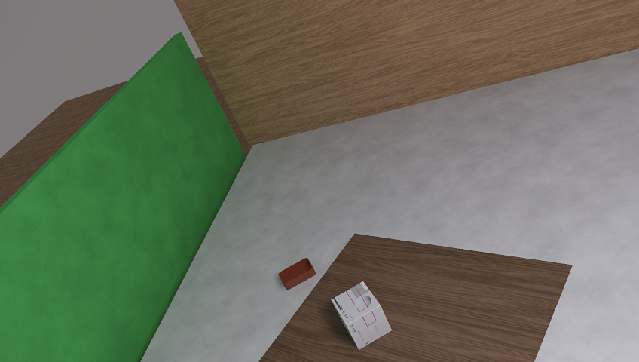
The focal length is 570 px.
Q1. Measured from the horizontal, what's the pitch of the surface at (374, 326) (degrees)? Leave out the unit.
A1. 90

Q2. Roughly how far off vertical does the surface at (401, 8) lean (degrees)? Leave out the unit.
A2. 0

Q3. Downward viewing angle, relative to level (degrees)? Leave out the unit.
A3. 30

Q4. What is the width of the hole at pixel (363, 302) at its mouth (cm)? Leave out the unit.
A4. 3

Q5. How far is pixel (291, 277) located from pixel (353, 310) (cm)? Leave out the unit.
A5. 25

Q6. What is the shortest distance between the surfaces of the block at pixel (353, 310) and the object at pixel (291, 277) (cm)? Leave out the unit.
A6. 16

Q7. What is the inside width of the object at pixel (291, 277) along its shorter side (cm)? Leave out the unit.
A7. 4

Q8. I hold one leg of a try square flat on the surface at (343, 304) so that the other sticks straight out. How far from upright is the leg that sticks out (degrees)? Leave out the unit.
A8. 0

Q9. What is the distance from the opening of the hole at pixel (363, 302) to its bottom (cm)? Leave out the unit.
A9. 1

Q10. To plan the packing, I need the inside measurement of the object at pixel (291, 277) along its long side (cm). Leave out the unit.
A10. 6

